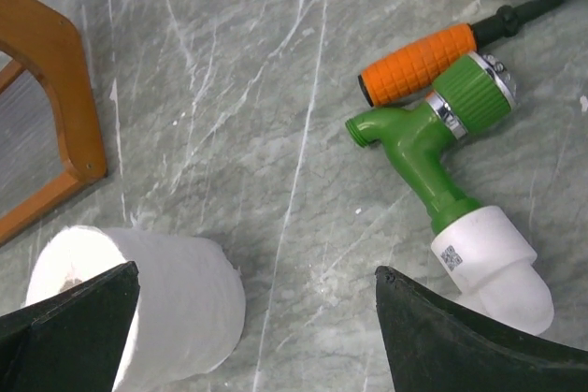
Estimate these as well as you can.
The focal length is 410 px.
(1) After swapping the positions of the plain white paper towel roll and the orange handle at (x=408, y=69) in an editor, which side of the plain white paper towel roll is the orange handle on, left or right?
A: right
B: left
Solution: B
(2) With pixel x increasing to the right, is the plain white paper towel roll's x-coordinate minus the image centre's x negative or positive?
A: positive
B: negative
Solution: B
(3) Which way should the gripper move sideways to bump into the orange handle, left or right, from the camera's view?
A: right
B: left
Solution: A
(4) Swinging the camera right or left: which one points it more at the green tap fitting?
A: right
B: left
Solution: A
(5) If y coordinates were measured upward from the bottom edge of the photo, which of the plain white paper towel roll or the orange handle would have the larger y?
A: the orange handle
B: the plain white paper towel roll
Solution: A
